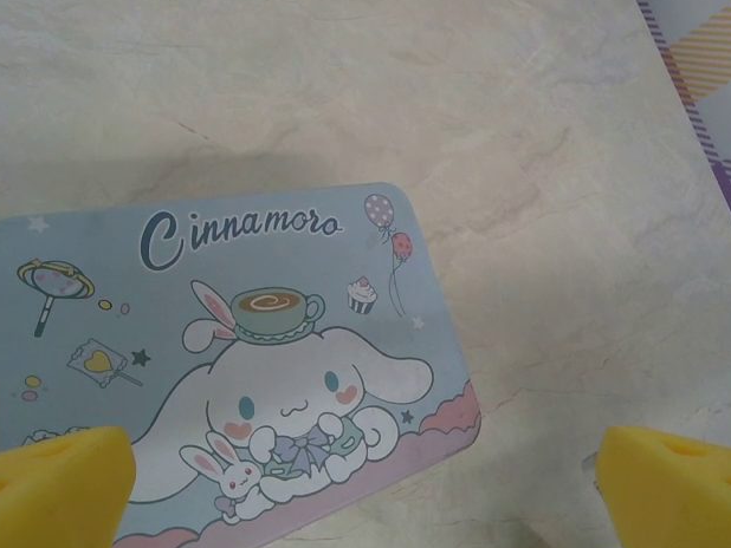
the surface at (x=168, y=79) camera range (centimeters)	27.5
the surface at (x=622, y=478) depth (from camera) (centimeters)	8.6
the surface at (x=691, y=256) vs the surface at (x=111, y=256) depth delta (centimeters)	31.3
